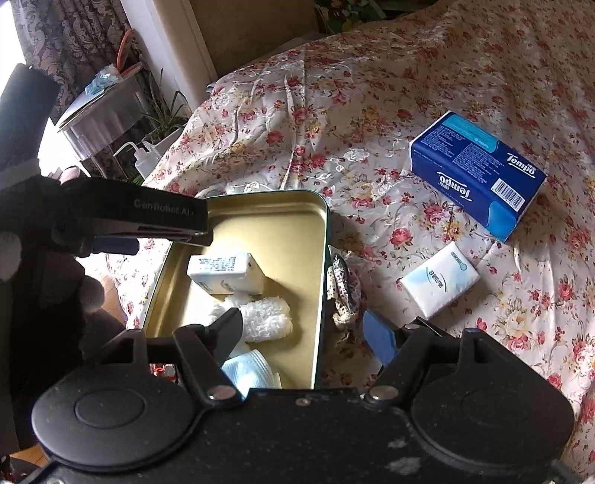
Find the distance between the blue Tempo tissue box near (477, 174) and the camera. 24.6 cm
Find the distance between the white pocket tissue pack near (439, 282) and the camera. 24.8 cm
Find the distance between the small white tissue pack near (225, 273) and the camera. 26.9 cm
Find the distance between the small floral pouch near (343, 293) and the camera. 24.6 cm
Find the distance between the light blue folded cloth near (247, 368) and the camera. 22.9 cm
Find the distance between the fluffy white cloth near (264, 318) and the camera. 26.9 cm
